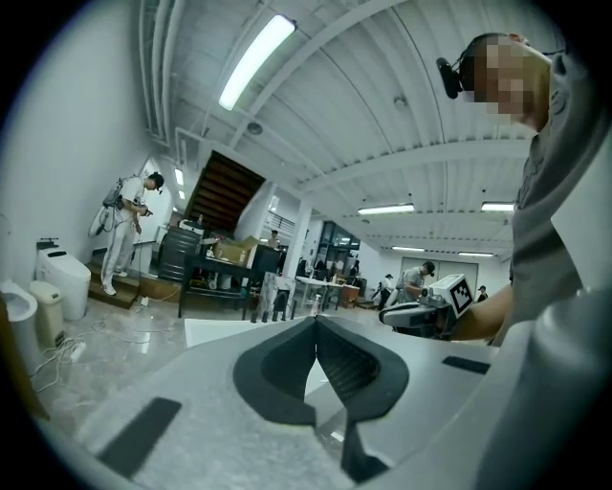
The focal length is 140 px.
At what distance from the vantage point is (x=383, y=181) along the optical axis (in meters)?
2.36

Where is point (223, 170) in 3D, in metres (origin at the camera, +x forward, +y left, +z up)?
(2.601, 1.824, 1.577)

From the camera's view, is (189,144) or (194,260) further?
(189,144)

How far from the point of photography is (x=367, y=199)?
10.130 feet

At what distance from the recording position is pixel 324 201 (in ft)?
12.11

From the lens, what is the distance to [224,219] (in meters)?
3.69

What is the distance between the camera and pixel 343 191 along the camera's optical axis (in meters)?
3.05

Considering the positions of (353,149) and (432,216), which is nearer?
(353,149)

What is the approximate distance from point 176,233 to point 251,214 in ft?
5.76

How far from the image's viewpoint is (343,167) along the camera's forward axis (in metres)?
2.32

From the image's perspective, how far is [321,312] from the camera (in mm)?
3582

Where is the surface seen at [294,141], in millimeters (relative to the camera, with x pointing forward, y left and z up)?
(1979, 242, 1636)

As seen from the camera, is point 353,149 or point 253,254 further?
point 253,254

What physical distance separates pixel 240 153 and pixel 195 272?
2292 mm

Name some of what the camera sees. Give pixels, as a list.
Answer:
- person (125, 230)
- dark table (215, 272)

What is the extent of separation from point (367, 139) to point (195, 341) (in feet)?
8.66

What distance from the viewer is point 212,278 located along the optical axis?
6.556 feet

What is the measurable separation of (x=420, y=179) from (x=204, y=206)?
471.6 cm
